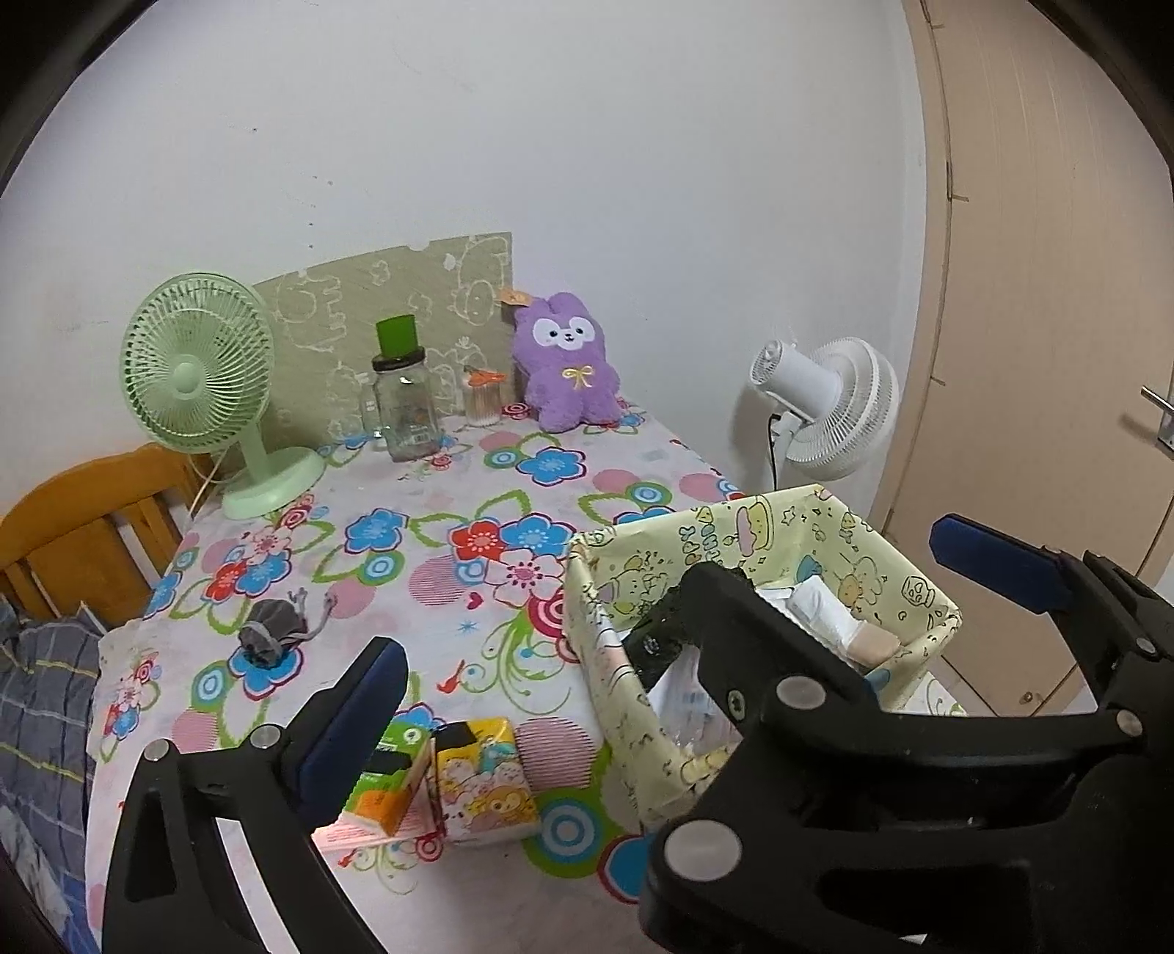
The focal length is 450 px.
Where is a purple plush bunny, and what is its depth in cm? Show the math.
Pixel: (572, 385)
Endpoints: (526, 373), (605, 351)
Size in the image = sqrt((605 - 526)^2 + (373 - 351)^2) = 82 px
Physical size ≈ 11.7 cm
Depth = focal length * physical size / size in the image = 450 * 11.7 / 82 = 64.2 cm
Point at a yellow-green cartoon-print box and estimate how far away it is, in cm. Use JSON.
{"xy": [784, 538], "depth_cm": 31.0}
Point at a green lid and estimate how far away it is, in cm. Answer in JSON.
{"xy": [397, 332], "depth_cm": 48.7}
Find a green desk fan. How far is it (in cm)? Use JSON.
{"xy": [221, 385], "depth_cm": 34.9}
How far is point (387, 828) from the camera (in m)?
0.177
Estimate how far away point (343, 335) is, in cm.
56.5
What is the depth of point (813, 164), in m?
0.635
